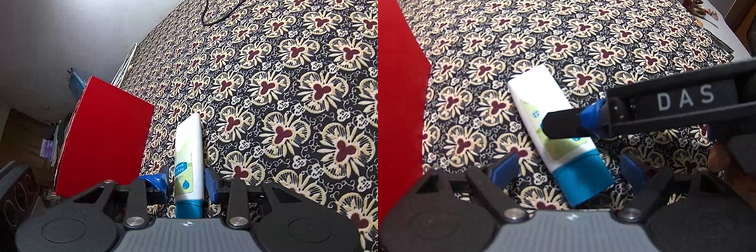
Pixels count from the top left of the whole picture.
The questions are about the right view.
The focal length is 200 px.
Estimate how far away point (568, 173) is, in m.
0.134
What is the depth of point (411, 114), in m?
0.138
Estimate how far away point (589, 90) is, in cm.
19.1
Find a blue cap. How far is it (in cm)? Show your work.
Pixel: (584, 177)
Edge pixels: (561, 190), (605, 165)
Apparent span = √((605 − 561)² + (190 − 165)²) = 51 px
True span ≈ 3.6 cm
Distance = focal length × true span ÷ apparent span = 200 × 3.6 ÷ 51 = 14.1 cm
